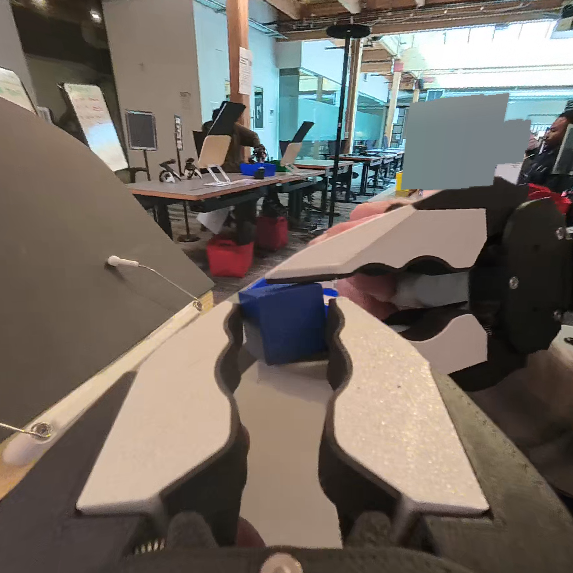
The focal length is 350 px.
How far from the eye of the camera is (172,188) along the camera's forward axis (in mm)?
2568

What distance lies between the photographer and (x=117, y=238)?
0.37 meters

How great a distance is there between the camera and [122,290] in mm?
331

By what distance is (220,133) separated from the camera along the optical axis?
2712 millimetres

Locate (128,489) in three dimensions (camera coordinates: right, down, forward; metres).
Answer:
(-0.029, 0.037, 0.059)

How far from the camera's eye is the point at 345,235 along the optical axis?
5.34 inches

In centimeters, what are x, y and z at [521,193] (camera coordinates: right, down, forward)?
(10.8, -4.0, 17.1)

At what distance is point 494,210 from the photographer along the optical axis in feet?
0.53

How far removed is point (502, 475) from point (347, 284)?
169 mm

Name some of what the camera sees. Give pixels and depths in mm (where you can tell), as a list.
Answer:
- person (550, 148)
- small blue cube (291, 325): 123 mm

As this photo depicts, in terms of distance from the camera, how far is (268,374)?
55.3 cm

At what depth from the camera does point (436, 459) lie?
0.07 metres
